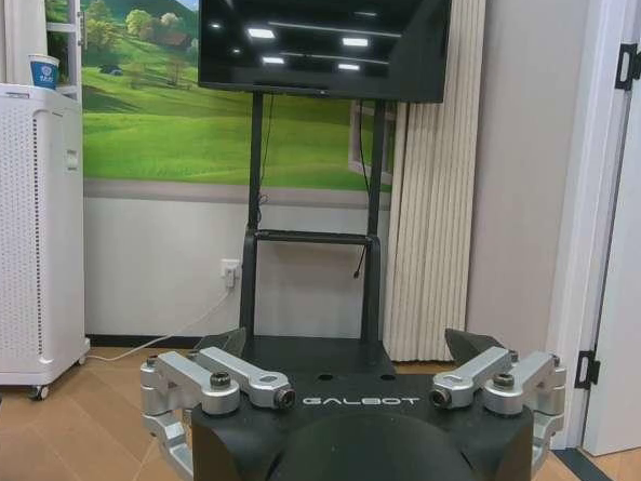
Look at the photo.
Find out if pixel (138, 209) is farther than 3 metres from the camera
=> no
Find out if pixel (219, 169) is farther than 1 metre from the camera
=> yes
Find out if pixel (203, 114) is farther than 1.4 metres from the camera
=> yes
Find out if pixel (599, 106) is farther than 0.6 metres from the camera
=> yes
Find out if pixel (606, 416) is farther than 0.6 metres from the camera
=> yes
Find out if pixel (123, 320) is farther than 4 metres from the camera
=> no
